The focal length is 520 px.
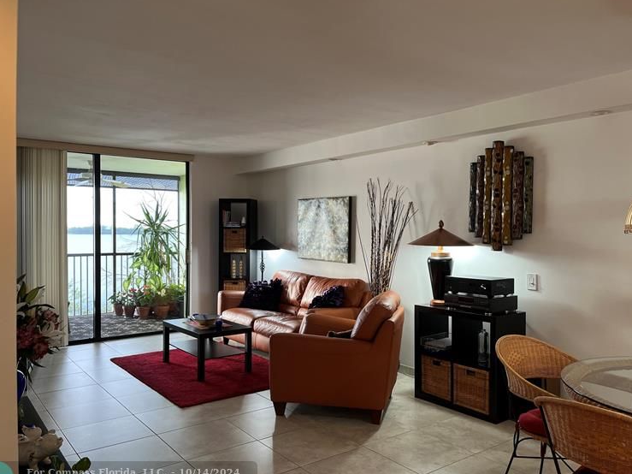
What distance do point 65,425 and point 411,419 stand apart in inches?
101

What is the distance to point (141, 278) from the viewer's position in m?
7.27

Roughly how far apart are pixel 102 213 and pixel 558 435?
6026 mm

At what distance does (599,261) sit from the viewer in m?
3.71

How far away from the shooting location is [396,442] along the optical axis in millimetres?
3517

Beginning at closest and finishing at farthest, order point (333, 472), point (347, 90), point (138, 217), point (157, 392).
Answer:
1. point (333, 472)
2. point (347, 90)
3. point (157, 392)
4. point (138, 217)

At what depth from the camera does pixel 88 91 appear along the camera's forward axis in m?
3.89

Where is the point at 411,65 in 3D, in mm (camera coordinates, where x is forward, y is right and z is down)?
(3210, 593, -1061)

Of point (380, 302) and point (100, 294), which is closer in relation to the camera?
point (380, 302)

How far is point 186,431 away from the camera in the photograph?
3.69 m

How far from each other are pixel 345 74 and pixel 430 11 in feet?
3.39

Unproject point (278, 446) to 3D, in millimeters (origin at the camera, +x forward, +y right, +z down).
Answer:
(3444, -249, 1387)

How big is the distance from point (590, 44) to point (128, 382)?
4.50 m

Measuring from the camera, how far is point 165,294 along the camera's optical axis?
7439 mm

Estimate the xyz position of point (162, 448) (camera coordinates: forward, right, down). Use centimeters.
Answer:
(339, -100, 138)

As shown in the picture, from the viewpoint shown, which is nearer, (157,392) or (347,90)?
(347,90)

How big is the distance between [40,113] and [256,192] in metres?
3.50

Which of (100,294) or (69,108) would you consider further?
(100,294)

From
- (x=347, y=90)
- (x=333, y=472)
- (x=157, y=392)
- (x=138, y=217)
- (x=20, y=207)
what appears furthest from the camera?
(x=138, y=217)

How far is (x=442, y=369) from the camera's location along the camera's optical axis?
426 cm

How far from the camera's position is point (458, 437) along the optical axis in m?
3.62

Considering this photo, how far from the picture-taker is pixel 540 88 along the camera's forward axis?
370cm

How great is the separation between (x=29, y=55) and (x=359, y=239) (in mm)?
3680
